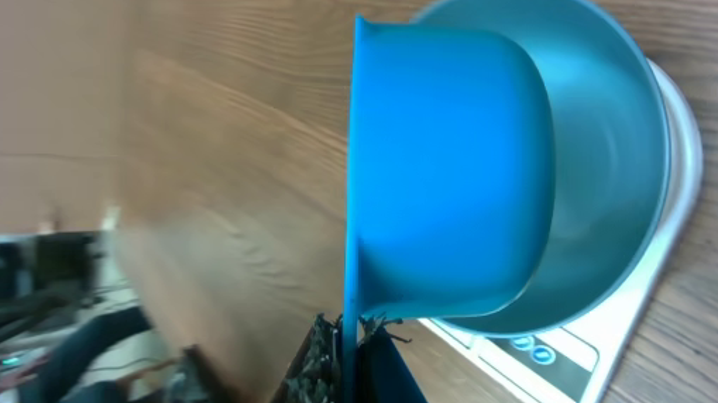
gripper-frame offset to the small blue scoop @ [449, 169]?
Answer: 1.8cm right / 3.6cm up / 1.1cm forward
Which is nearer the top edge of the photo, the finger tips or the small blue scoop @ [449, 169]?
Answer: the small blue scoop @ [449, 169]
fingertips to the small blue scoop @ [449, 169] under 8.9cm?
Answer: yes
